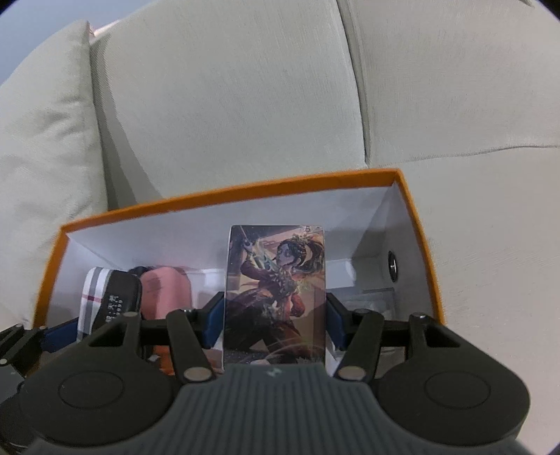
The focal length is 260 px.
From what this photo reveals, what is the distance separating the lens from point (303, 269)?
126 mm

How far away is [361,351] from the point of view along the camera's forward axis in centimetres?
6.6

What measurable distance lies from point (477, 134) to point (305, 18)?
0.287 meters

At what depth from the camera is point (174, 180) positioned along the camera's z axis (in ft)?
1.052

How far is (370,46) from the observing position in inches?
7.85

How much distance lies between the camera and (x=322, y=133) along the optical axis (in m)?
0.287

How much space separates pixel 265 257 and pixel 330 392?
0.086 meters

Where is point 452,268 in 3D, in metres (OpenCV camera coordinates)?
(0.176, 0.035, 0.227)

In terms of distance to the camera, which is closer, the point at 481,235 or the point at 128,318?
the point at 128,318

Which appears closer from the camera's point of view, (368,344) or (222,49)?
(368,344)

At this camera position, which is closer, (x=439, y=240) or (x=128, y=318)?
(x=128, y=318)

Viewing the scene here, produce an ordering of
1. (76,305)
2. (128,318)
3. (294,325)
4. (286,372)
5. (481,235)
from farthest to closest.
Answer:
(481,235) > (76,305) > (294,325) > (128,318) > (286,372)

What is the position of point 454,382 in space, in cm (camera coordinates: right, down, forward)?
(4.1, 3.5, 4.4)

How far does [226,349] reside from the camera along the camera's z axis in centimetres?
11.2

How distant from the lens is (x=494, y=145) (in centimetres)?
29.2

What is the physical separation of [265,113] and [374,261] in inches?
7.59

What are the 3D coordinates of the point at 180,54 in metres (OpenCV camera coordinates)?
(-0.108, -0.191, 0.212)

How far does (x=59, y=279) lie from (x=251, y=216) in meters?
0.195

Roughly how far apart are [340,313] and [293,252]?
4.1 cm

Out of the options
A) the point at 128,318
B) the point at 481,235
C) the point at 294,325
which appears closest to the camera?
the point at 128,318

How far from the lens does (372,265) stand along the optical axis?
0.243 meters

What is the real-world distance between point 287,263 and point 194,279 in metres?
0.177

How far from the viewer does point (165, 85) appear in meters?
0.231
